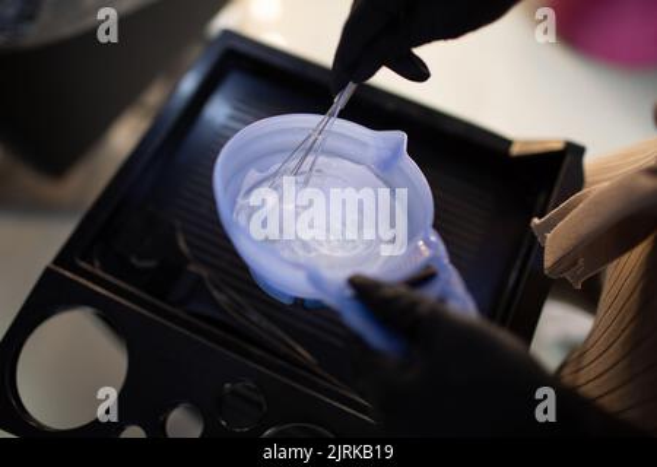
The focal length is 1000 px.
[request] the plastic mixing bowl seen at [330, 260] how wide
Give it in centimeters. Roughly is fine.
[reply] around 13 centimeters
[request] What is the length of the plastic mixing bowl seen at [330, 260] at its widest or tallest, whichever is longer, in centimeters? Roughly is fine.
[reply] around 20 centimeters
